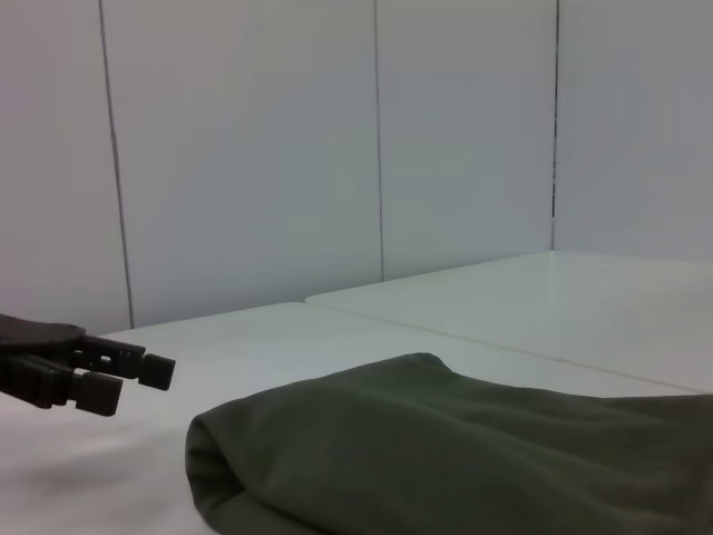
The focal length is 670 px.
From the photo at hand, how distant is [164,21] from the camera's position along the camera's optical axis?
0.799 metres

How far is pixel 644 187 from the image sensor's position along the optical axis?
111.2 cm

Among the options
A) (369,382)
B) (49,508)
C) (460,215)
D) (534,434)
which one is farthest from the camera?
(460,215)

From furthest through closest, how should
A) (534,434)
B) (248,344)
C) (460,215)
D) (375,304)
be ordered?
1. (460,215)
2. (375,304)
3. (248,344)
4. (534,434)

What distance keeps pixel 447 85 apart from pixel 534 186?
270mm

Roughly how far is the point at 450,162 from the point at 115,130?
1.735 feet

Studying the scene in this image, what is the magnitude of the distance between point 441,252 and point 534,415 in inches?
26.11

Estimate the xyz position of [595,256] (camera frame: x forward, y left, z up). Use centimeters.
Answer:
(119.6, -40.9, 2.1)

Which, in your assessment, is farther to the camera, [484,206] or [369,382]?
[484,206]

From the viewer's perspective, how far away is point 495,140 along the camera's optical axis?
114.5 cm

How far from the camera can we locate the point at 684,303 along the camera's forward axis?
0.807 metres

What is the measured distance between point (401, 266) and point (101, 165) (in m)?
0.474

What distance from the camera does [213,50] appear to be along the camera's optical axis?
83.8 cm

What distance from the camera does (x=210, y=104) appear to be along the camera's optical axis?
2.767ft

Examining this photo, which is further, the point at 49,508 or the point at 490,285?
the point at 490,285

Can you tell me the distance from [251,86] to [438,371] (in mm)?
509

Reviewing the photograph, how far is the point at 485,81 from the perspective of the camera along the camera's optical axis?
111.3 centimetres

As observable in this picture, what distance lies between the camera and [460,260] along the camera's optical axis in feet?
3.733

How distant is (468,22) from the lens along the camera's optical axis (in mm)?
1077

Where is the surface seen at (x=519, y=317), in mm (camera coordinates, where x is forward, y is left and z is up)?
(767, -178, -55)

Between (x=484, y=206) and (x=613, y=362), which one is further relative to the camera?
(x=484, y=206)

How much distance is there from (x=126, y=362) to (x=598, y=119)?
3.120 ft

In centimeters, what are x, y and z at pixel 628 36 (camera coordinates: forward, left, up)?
(109.7, -42.7, 37.4)
